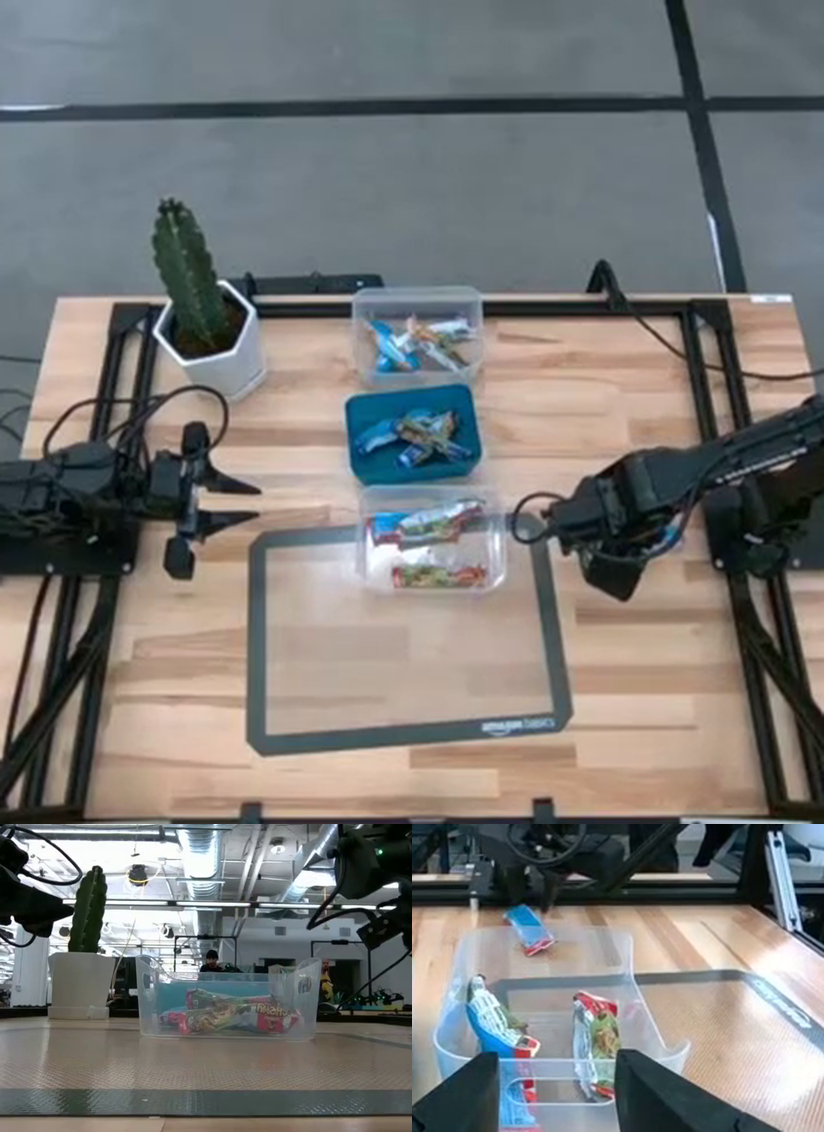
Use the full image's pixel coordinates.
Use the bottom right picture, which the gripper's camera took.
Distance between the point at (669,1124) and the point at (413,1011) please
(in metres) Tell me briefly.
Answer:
Going straight from the point at (669,1124) to the point at (413,1011) covers 0.406m.
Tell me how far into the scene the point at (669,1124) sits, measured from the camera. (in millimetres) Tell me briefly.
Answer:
Looking through the camera, the point at (669,1124) is about 79mm away.
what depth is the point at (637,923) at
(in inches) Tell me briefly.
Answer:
The distance from the camera to the point at (637,923) is 27.5in.
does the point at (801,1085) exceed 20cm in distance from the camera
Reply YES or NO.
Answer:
YES
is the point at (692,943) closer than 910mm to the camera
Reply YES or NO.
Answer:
YES
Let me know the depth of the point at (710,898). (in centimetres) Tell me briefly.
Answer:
Along the camera's viewing axis, the point at (710,898) is 79.6cm out.
